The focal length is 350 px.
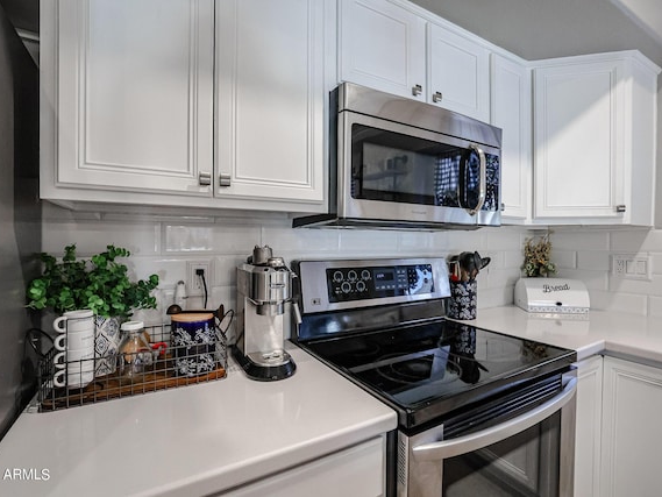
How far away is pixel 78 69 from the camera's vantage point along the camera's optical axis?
31.6 inches

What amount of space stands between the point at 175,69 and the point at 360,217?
64 centimetres

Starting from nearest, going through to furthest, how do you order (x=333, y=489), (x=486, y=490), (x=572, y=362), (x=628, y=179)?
(x=333, y=489) < (x=486, y=490) < (x=572, y=362) < (x=628, y=179)

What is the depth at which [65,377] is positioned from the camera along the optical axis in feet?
2.74

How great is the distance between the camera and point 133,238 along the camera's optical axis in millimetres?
1122

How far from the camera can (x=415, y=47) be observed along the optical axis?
1321mm

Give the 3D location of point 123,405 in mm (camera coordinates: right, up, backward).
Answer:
(-489, -371, -836)

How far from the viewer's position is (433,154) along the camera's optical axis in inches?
50.1

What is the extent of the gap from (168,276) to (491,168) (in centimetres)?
130

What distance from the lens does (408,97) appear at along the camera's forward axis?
1.30 metres

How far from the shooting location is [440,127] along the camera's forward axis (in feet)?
4.19

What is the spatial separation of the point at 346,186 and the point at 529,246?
1584 mm

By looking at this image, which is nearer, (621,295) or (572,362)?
(572,362)

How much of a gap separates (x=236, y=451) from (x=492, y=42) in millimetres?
1823

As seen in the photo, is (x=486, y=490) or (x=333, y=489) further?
(x=486, y=490)

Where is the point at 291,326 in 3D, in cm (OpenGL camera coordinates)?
(-15, -30, -136)

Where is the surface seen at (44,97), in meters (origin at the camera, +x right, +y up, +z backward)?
(-0.63, 0.33, -0.78)

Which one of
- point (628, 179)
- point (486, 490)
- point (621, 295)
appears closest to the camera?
point (486, 490)

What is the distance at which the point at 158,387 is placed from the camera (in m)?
0.93

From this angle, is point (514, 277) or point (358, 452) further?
point (514, 277)

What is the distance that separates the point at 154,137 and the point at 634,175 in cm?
205

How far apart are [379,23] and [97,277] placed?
4.00 feet

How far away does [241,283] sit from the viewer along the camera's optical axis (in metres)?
1.14
